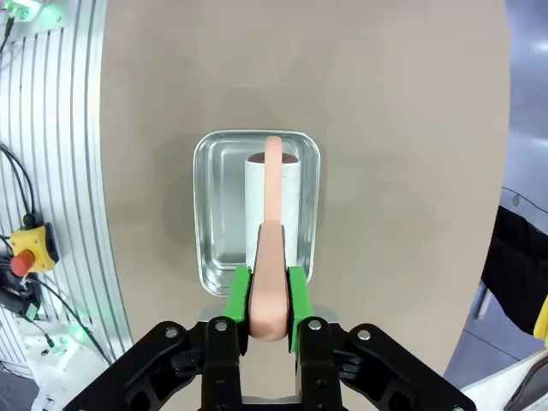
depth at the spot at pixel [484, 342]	1.663 m
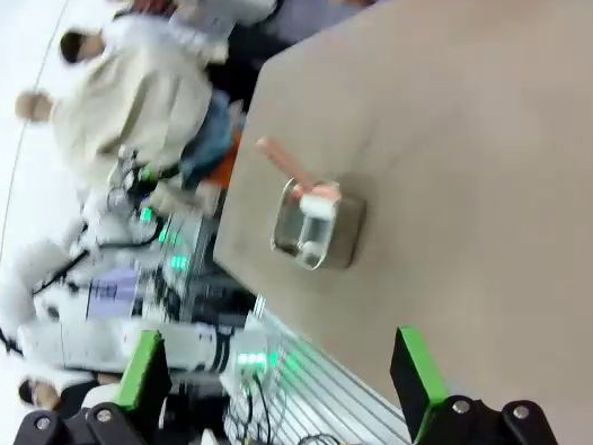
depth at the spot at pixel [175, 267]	2.076 m
